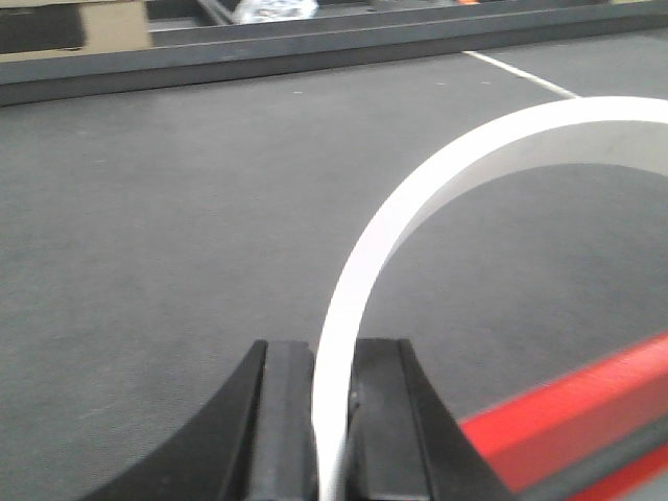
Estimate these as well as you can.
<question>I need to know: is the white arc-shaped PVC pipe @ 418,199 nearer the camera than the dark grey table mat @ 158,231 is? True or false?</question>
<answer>True</answer>
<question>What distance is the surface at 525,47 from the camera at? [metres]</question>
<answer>Looks like 1.27 m.</answer>
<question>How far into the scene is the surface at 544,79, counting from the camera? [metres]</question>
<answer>About 1.08 m.</answer>
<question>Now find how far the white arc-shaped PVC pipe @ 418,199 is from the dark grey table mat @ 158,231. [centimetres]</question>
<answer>approx 49 cm</answer>
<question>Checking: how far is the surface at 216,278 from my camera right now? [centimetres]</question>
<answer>55 cm or so.</answer>
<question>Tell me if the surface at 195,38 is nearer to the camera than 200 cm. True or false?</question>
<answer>True</answer>
